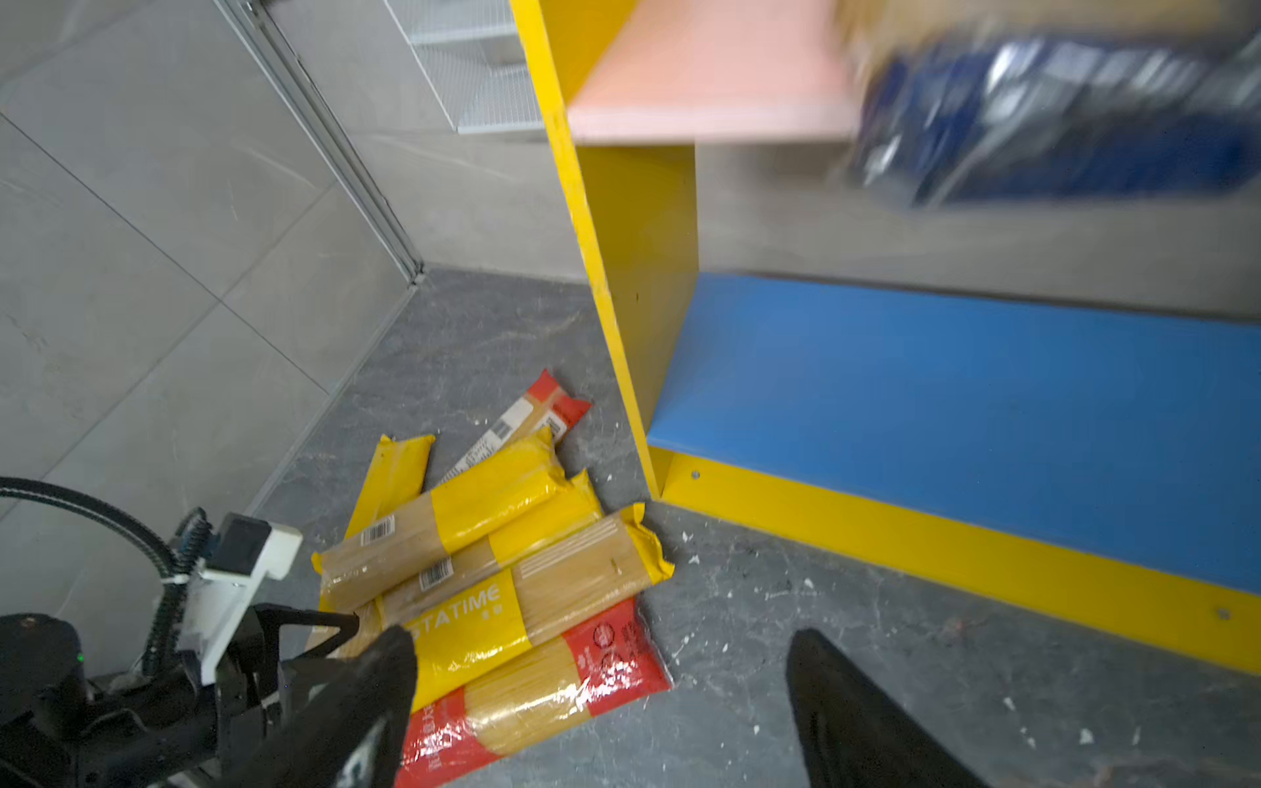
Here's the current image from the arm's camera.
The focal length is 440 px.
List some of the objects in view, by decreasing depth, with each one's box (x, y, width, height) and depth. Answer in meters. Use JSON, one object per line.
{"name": "red noodle package", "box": [439, 370, 152, 113], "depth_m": 0.577}
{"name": "yellow noodle package", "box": [307, 435, 128, 222], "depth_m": 0.572}
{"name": "yellow noodle package", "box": [379, 471, 225, 155], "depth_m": 0.500}
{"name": "yellow noodle package", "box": [313, 427, 254, 184], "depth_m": 0.487}
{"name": "white metal rack", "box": [384, 0, 159, 134], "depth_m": 0.482}
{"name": "yellow noodle package", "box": [405, 504, 269, 207], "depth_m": 0.433}
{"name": "red noodle package", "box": [395, 598, 277, 190], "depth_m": 0.410}
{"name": "yellow and blue shelf", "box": [513, 0, 748, 673], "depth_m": 0.308}

